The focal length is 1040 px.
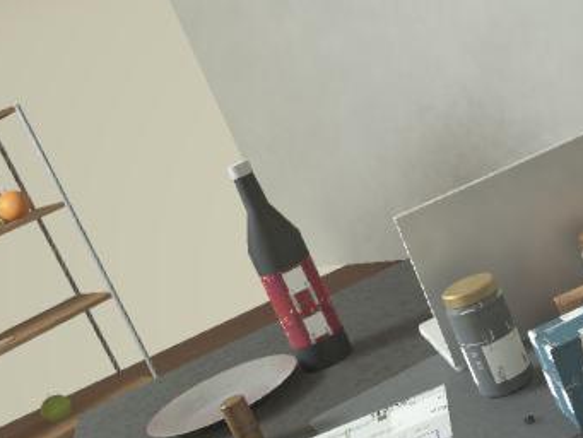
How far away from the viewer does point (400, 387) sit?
4.042ft

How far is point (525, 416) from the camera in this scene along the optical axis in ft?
3.262

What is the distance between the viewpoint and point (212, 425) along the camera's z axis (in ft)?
4.436

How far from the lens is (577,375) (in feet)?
2.957

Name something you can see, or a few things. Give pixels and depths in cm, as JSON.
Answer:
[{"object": "bottle", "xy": [291, 278], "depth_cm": 141.5}, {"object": "laptop", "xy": [542, 224], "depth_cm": 116.6}, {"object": "jar", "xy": [488, 336], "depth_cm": 104.5}, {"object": "plate", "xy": [216, 390], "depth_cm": 152.8}]

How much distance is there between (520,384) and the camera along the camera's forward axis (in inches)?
41.53

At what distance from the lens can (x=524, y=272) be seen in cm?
117.5

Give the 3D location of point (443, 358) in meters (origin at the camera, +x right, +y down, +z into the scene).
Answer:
(0.186, 0.172, 1.263)

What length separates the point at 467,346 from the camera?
106.0 centimetres

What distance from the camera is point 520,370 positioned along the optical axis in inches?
41.55
